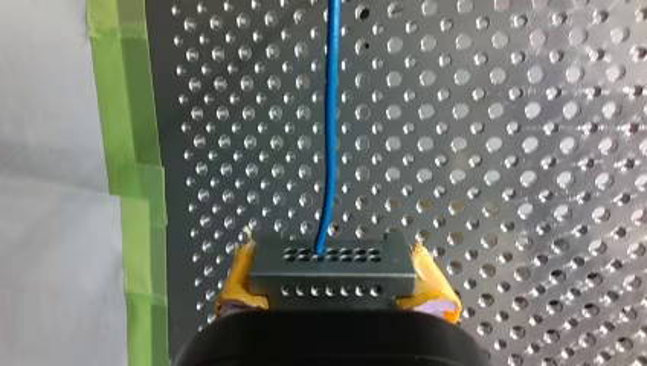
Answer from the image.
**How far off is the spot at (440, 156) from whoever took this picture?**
0.287 m or so.

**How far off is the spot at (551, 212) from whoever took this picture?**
0.274 m or so.

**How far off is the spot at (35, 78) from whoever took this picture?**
0.364 m or so.

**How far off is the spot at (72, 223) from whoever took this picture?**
0.385 m or so.

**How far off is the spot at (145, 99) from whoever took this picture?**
0.337 m or so.

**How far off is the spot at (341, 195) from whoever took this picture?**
0.309 m or so.

